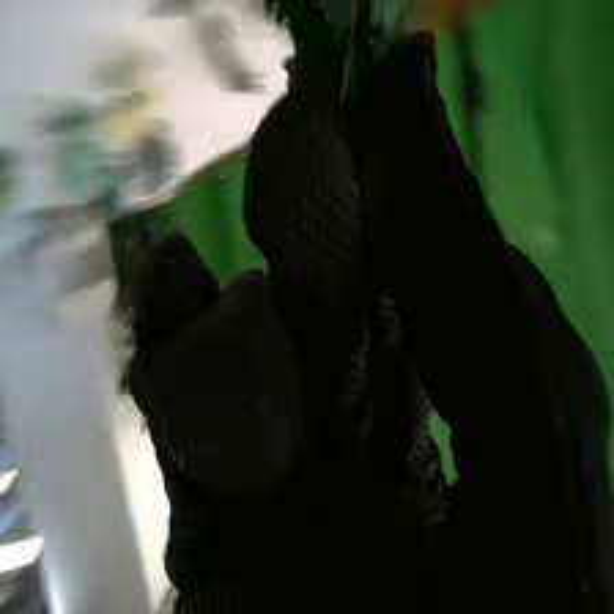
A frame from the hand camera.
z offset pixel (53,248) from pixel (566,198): 1.06 meters.
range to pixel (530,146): 1.15 meters.
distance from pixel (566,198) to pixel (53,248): 3.02 meters.
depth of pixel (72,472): 2.45 meters.
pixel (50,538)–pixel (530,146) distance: 3.57 meters.
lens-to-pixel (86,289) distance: 2.26 meters.
